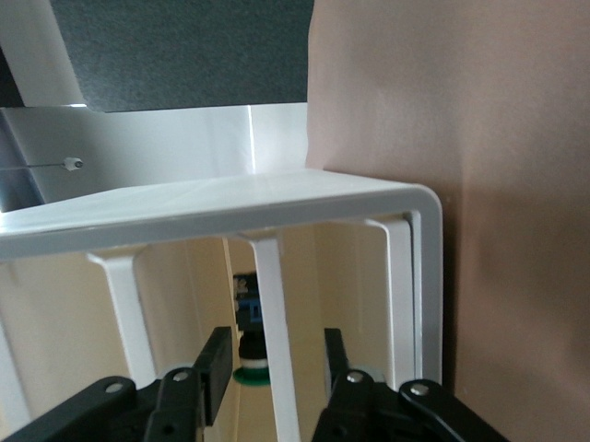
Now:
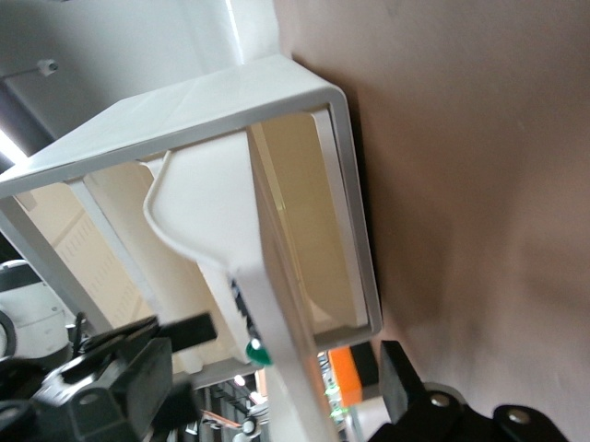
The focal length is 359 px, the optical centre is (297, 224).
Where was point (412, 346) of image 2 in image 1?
out of view
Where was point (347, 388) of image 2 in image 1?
out of view
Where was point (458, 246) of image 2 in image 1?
out of view
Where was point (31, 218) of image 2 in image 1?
out of view
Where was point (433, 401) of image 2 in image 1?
on the gripper
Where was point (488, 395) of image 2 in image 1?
out of view
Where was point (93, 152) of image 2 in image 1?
[23, 229]
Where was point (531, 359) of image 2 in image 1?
out of view
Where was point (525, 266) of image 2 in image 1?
out of view
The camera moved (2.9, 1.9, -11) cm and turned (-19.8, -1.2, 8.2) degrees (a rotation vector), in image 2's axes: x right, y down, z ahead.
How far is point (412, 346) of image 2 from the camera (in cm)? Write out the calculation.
Match in image 1: out of view, so can't triangulate
Depth by eye ≈ 29.8 cm
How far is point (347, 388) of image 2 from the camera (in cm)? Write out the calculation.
Match in image 1: out of view, so can't triangulate
Depth by eye ≈ 51.4 cm
